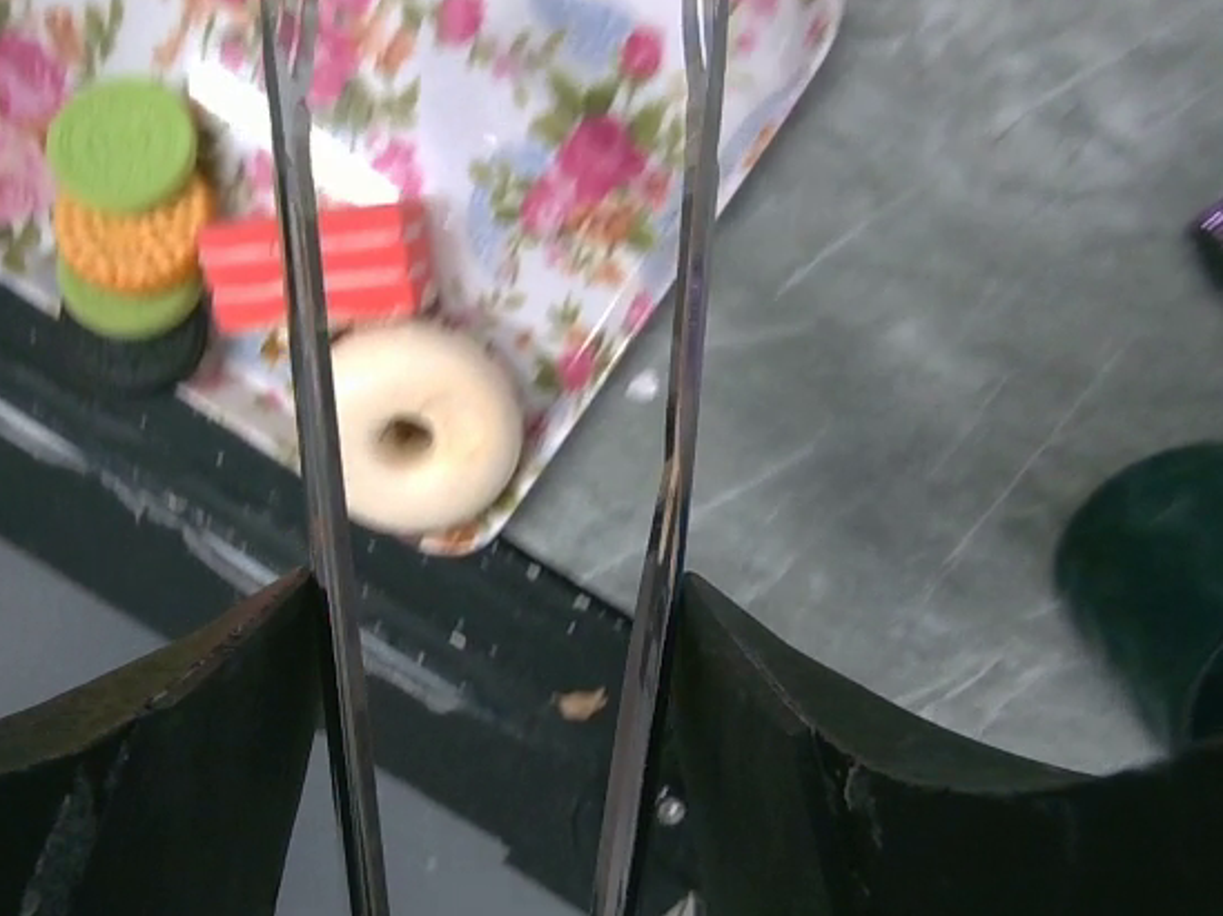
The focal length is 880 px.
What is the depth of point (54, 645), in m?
0.36
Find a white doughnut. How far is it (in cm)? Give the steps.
Location: (428, 413)
Edge pixels: (419, 322), (441, 528)
Apparent span = √((441 - 419)² + (528 - 322)²) = 207 px
Actual span ≈ 6.6 cm
Distance = focal length · actual span / apparent span = 880 · 6.6 / 207 = 28.1 cm
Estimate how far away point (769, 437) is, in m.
0.28
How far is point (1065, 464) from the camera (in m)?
0.27
